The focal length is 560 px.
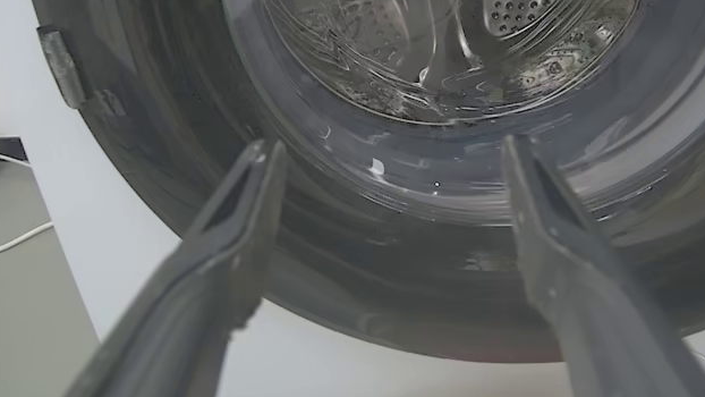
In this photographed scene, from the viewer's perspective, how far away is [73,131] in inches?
15.13

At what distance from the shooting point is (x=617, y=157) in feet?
1.263

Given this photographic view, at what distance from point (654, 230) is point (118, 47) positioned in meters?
0.361

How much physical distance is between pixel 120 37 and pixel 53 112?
9.2cm

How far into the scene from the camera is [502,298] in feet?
1.324

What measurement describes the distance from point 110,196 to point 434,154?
23.7 centimetres

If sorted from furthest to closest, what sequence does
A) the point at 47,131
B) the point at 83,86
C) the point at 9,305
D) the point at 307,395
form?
the point at 9,305
the point at 307,395
the point at 47,131
the point at 83,86

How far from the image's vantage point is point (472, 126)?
1.399ft

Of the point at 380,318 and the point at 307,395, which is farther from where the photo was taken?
the point at 307,395

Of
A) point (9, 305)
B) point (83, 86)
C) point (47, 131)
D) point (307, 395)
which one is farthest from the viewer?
point (9, 305)

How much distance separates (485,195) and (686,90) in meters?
0.157

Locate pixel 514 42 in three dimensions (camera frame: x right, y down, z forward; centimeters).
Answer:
(11.8, -11.4, 38.9)

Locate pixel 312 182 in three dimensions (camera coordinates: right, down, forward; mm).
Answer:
(-28, -12, 392)

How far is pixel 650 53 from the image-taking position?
36.3 centimetres

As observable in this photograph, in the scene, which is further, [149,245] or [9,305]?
[9,305]

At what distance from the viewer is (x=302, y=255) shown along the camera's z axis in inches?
15.91

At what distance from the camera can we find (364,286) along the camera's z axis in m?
0.415

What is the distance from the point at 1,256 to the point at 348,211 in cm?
75.3

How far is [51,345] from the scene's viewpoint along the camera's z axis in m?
0.772

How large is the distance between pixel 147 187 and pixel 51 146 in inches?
3.30

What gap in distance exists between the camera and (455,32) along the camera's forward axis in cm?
38.7

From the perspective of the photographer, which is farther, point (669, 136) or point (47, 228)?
point (47, 228)

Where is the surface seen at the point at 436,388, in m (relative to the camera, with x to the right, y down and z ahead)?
(0.079, 0.175, 0.538)
